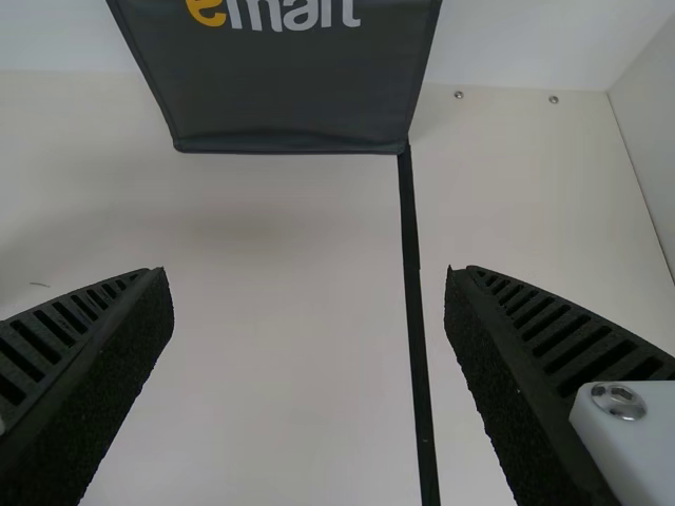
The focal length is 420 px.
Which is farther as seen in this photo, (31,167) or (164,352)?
(31,167)

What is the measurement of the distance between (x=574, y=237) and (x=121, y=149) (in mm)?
577

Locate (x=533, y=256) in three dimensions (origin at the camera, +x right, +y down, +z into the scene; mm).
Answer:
(231, 5, 489)

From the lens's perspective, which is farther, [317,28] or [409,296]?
[409,296]

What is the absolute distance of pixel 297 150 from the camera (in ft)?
1.718

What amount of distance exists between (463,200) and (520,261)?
0.100 m

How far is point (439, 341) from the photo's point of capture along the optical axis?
44.0 cm

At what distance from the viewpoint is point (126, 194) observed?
497 millimetres

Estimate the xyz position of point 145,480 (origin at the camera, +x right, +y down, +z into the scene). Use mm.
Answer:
(-175, 207, 372)

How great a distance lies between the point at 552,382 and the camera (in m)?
0.072

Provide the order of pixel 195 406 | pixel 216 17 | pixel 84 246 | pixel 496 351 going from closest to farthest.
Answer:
pixel 496 351 → pixel 216 17 → pixel 195 406 → pixel 84 246

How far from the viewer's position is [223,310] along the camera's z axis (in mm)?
442

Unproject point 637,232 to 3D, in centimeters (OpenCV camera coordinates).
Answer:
(37.4, -2.5, 51.2)

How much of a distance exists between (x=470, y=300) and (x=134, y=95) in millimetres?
604

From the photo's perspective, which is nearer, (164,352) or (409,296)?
(164,352)

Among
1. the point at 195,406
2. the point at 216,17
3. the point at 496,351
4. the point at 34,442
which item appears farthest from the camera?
the point at 195,406

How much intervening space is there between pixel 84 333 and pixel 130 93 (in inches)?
23.00

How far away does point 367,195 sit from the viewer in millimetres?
512

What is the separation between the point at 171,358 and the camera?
0.418 metres

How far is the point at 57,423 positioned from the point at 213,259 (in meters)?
0.412

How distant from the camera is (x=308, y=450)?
0.389m

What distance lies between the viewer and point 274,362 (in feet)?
1.385

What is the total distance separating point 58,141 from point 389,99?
42.1 cm
